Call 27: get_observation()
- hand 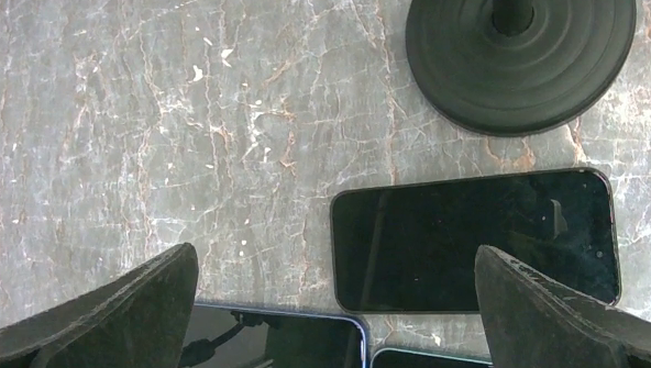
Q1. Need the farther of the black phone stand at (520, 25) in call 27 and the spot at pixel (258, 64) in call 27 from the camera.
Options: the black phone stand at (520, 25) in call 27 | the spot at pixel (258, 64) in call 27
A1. the spot at pixel (258, 64) in call 27

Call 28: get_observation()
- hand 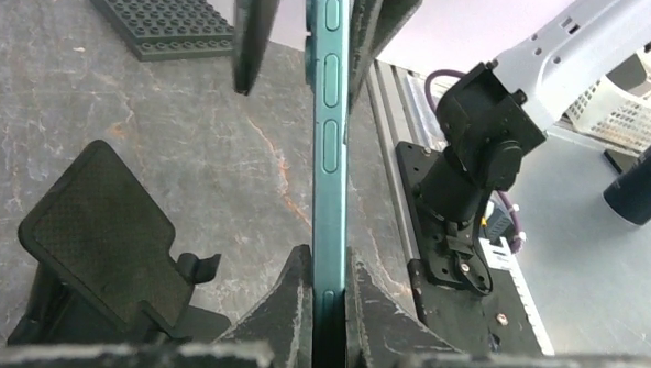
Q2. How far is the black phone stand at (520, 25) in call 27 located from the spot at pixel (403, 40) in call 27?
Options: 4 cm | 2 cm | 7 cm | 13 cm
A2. 7 cm

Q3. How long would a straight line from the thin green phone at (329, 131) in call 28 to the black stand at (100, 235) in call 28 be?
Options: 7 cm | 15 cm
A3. 15 cm

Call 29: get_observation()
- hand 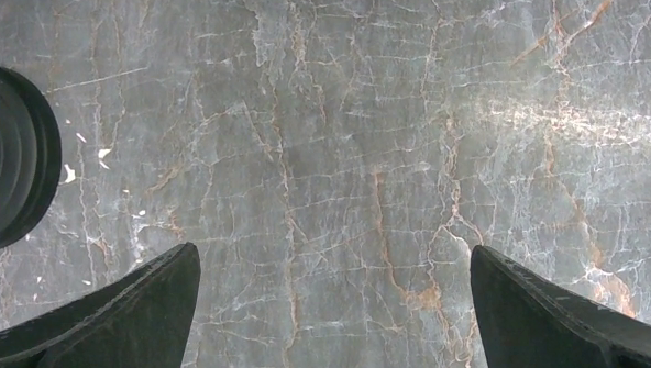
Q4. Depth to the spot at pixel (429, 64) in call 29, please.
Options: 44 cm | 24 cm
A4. 24 cm

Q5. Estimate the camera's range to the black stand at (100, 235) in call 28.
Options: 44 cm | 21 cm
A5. 21 cm

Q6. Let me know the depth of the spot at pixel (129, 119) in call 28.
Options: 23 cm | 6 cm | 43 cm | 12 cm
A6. 43 cm

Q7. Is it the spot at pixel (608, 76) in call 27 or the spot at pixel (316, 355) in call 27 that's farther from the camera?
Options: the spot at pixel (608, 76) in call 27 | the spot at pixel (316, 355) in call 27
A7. the spot at pixel (316, 355) in call 27

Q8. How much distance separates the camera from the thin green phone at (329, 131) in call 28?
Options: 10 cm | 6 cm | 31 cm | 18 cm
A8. 10 cm

